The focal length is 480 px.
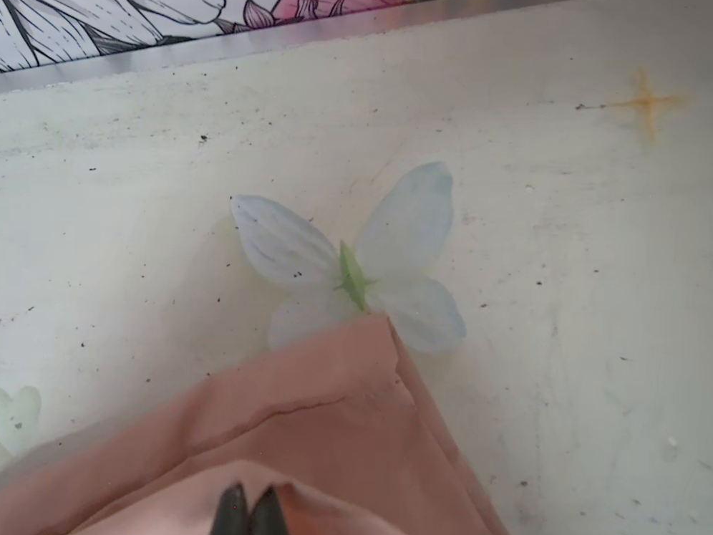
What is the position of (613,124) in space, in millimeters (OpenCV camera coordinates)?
(110, -61, 244)

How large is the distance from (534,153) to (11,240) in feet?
0.884

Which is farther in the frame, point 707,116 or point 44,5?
point 707,116

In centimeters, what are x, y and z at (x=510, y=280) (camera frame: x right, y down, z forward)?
(6.4, 0.5, 23.6)

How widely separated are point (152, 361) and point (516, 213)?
18.4 cm

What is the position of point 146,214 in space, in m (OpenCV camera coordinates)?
(-0.111, -0.025, 0.234)

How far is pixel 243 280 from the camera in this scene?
23.2 cm

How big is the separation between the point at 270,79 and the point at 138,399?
16.6 cm

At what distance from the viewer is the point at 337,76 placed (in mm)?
242

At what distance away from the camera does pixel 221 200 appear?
236 mm

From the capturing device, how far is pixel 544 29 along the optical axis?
24.8 cm

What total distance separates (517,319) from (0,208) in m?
0.270

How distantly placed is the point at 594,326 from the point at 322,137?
0.465ft

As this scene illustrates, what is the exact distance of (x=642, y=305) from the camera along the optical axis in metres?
0.236

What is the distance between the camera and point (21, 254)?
0.230m

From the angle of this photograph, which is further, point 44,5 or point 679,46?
point 679,46

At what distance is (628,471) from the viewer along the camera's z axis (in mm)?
230

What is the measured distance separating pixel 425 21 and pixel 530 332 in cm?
14.8

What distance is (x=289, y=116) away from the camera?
240 millimetres

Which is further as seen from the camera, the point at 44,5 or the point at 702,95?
the point at 702,95

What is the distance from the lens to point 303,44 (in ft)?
0.799
